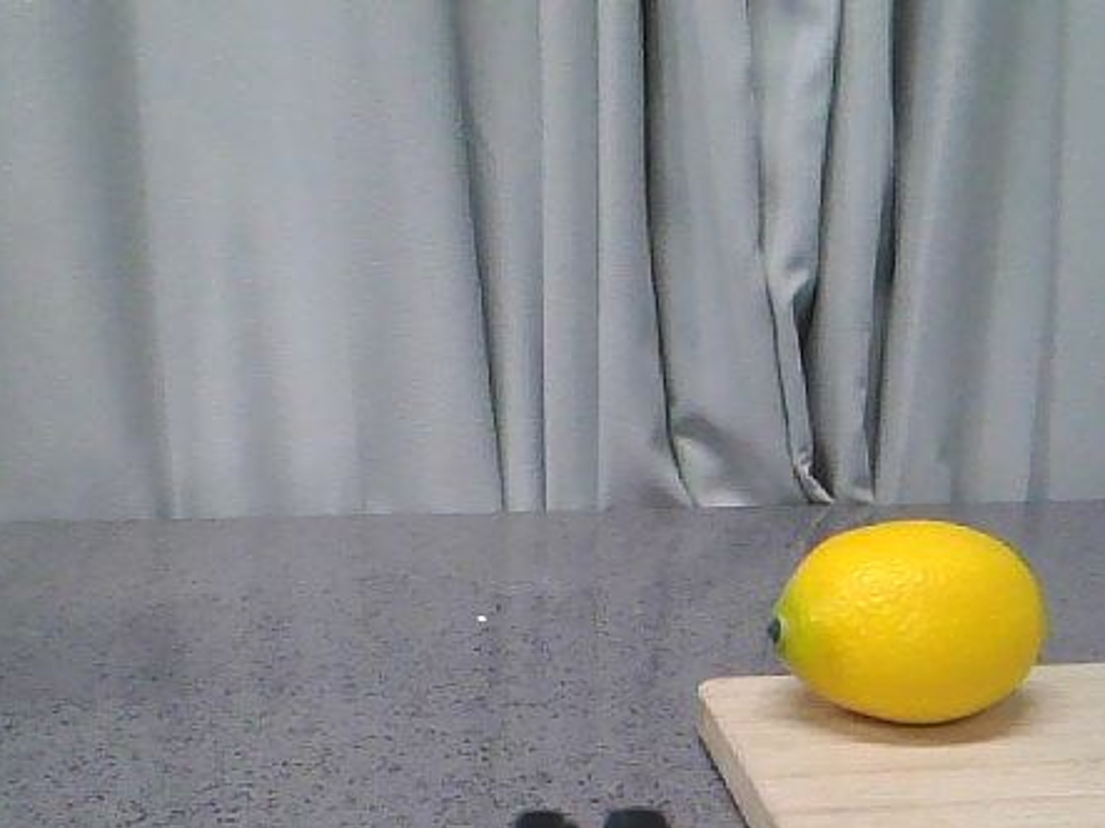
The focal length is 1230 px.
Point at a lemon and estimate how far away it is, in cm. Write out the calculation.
Location: (909, 622)
Opposite edges: (774, 621), (1043, 621)
Apparent span = 1043 − 774 = 269 px
Physical span ≈ 8.3 cm
Depth = focal length × physical span / apparent span = 1230 × 8.3 / 269 = 38.0 cm
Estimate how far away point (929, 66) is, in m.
0.706
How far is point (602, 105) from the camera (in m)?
0.678
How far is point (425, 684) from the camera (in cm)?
48.2
